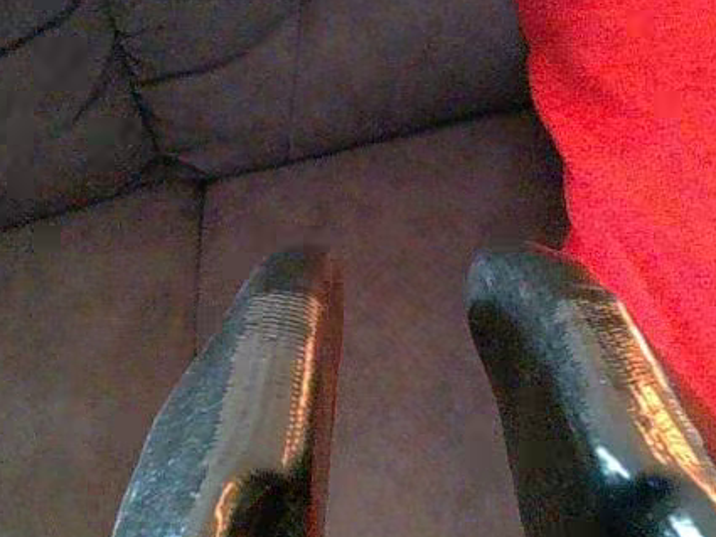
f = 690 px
Looking at point 558,32 and point 462,502, the camera sits closer to point 462,502.
Along the camera's viewing axis, point 405,270 is 0.422 metres out.
Between point 593,425 and point 607,219, the one that comes first in depth is point 593,425.
In camera coordinates, point 543,265 has a depth of 0.081 metres.
Measured in 3D, the distance from point 543,265 to point 405,270 is 0.342 metres.
The distance from the camera to point 14,219 is 0.519 metres.
